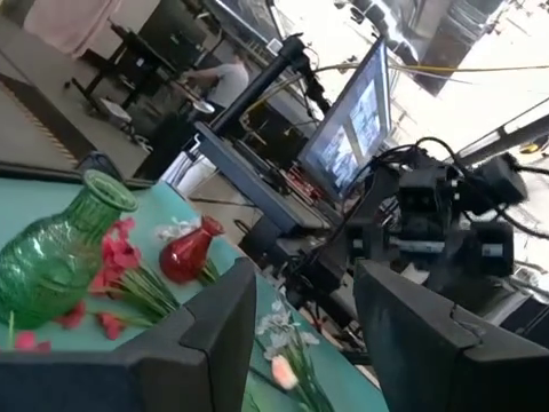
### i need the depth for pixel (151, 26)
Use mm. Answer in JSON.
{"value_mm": 4219}

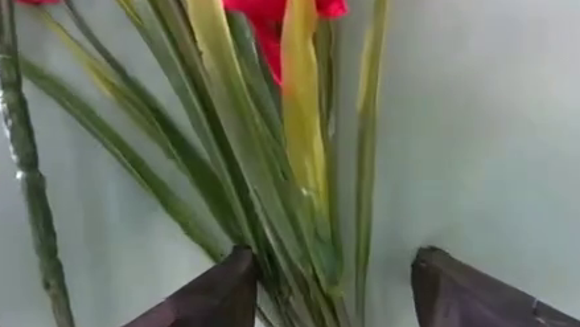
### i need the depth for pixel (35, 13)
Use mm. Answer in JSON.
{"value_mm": 93}

